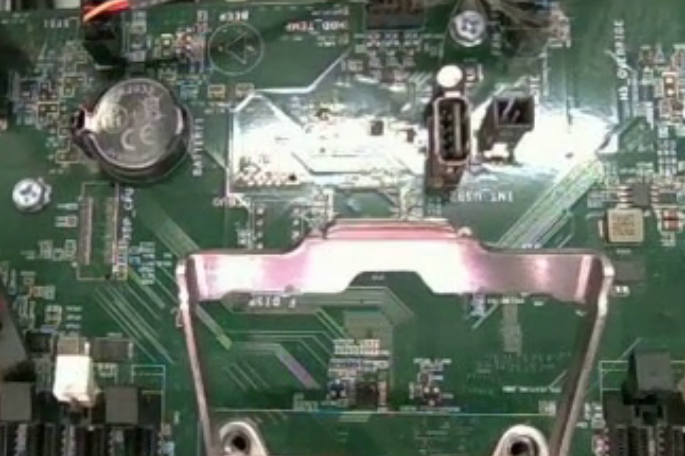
Before the grasp: does the coin battery fit within a 0.4 inches grip aperture? Return a boolean. False
What is the distance between the camera and the coin battery? Roughly is fine. The camera is 7 inches from the coin battery.
How far away does the cpu cover sit from the point where this was shot? Roughly is fine. Depth: 4 inches.
